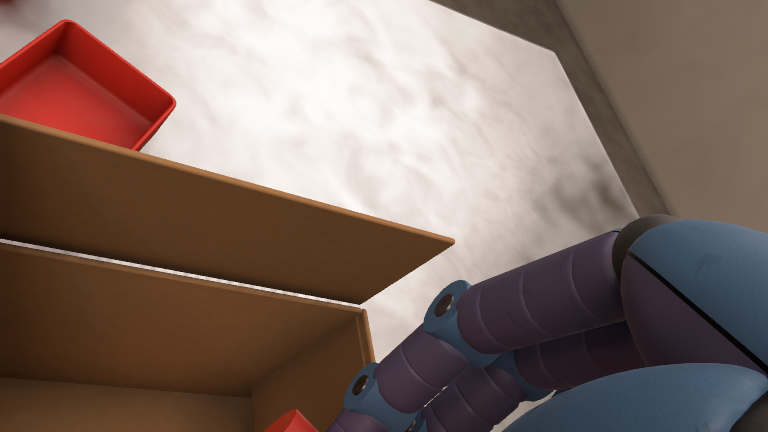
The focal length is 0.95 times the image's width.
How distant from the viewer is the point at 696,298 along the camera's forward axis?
10.1 cm

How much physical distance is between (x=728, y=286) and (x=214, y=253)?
0.812 feet

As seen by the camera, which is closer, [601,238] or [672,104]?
[601,238]

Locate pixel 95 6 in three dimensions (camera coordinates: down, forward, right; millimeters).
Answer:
(-159, 556, -219)

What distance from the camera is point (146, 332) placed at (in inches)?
13.90

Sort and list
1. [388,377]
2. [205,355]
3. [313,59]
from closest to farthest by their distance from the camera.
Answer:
[388,377] < [205,355] < [313,59]

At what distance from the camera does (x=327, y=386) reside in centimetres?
38.1

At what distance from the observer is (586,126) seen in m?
1.016

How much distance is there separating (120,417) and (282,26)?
0.419 m

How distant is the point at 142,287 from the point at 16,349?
8.0 centimetres

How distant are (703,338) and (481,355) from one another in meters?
0.082

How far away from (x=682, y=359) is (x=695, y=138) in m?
3.360

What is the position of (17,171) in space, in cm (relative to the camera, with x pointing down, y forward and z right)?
(-1.5, 24.8, -12.4)

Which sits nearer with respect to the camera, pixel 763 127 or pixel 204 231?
pixel 204 231

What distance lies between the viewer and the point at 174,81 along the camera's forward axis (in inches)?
22.24

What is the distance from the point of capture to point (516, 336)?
158 millimetres

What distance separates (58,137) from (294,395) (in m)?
0.214

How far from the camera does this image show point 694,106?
319.4 centimetres

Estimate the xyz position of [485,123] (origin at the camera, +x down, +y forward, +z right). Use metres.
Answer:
(-0.106, 0.839, 0.116)

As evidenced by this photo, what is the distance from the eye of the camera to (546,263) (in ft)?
0.494

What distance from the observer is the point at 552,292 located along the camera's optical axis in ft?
0.479

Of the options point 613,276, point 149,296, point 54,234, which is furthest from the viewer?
point 149,296

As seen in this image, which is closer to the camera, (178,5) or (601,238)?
(601,238)
